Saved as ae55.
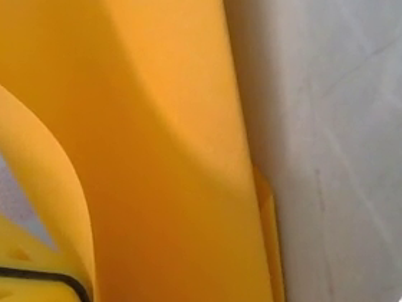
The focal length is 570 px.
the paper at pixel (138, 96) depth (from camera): 7.7 cm
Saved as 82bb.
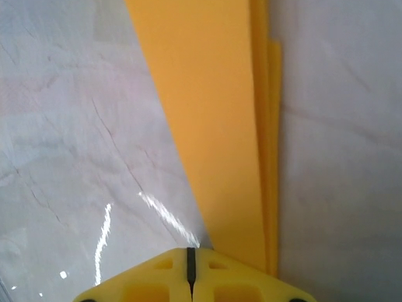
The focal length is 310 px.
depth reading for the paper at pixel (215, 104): 7.1 cm
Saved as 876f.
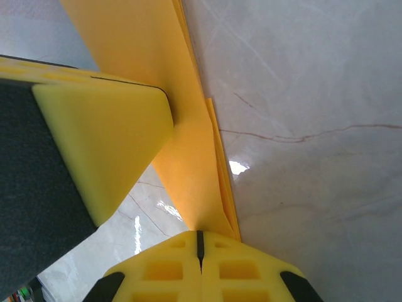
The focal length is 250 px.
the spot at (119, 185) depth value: 6.2 cm
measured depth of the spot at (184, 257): 7.1 cm
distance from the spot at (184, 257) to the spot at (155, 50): 6.4 cm
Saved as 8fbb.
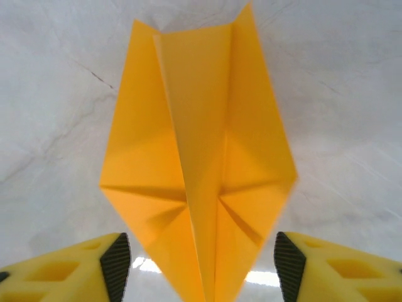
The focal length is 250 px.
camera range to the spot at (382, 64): 13.3 cm
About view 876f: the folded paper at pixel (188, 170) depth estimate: 8.6 cm
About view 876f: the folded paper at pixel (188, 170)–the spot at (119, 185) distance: 2.9 cm
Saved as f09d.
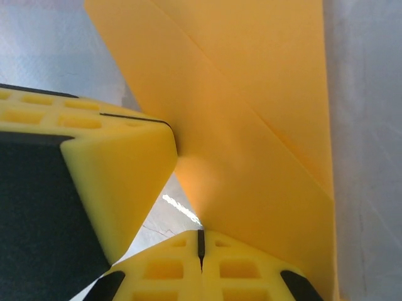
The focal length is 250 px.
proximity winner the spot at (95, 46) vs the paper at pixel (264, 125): The paper at pixel (264, 125)
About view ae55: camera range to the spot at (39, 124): 8.9 cm
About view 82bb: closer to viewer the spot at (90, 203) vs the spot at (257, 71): The spot at (257, 71)
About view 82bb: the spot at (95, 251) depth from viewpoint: 13.8 cm
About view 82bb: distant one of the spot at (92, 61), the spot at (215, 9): The spot at (92, 61)
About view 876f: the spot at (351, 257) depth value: 6.2 cm
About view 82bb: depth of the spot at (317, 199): 6.6 cm
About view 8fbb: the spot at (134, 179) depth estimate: 15.1 cm
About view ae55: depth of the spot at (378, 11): 5.5 cm
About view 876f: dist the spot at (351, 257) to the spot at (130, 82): 8.0 cm
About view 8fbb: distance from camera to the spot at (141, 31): 15.1 cm
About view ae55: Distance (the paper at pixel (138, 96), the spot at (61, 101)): 1.8 cm
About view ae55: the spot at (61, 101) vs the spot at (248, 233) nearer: The spot at (248, 233)
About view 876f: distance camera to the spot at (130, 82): 7.9 cm
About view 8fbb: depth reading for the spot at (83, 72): 16.0 cm
